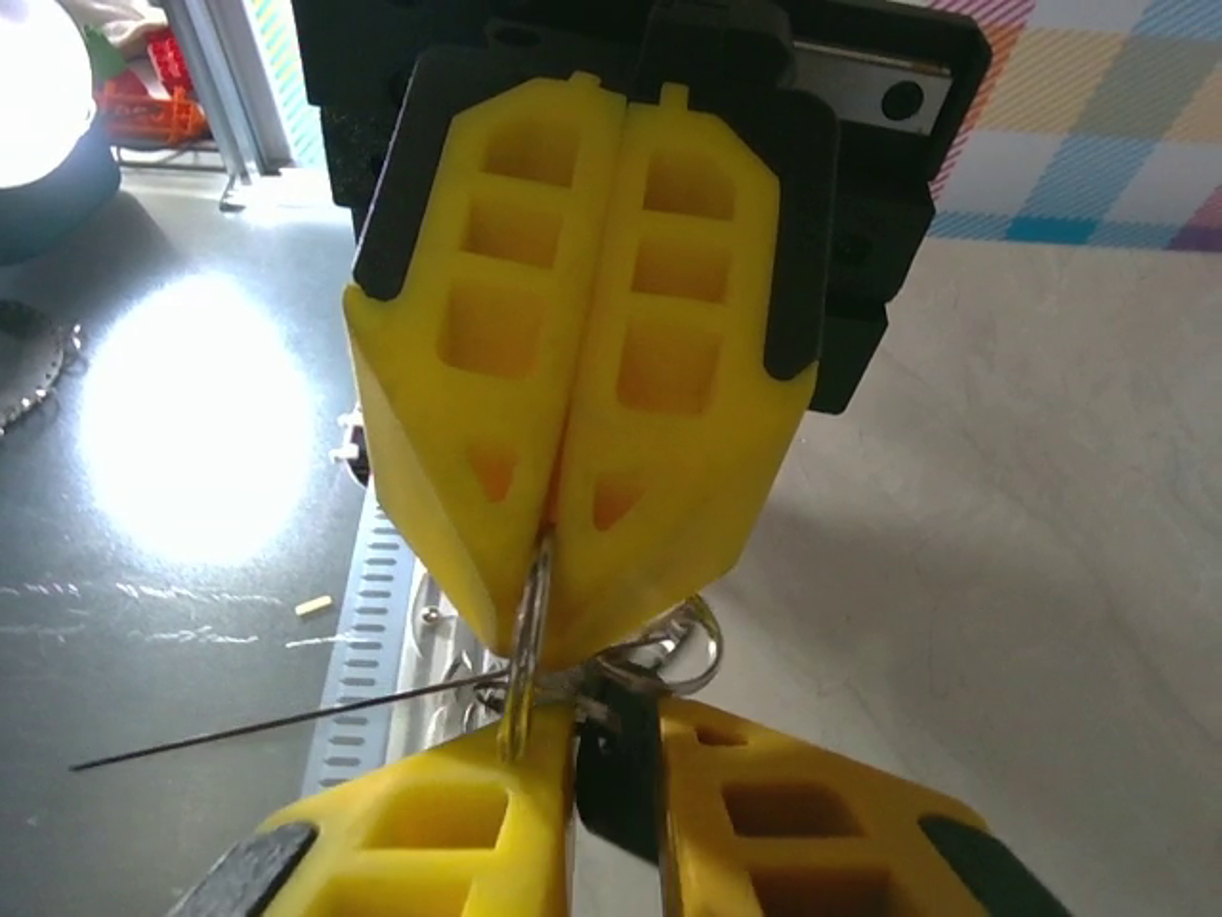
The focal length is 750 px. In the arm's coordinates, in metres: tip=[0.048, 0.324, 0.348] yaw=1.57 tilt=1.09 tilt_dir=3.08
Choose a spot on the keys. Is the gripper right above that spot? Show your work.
Keys: at (611, 791)
Spot straight below the gripper: (614, 744)
Gap right in the picture ≈ -0.001 m
Gap up in the picture ≈ -0.007 m
Picture right, in the arm's axes = (cos(yaw), sin(yaw)) = (cos(1.57), sin(1.57)) = (0.001, 1.000)
Picture up, in the arm's axes = (-sin(yaw), cos(yaw)) = (-1.000, 0.001)
Move = gap right × picture right + gap up × picture up = -0.001 × (0.001, 1.000) + (-0.007) × (-1.000, 0.001) = (0.007, -0.001) m
New position = tip + move = (0.048, 0.324) + (0.007, -0.001) = (0.055, 0.323) m
Distance to move = √(0.007² + (-0.001)²) = 0.007 m
Lined up (within 0.02 m)? 0.007 < 0.02, so yes
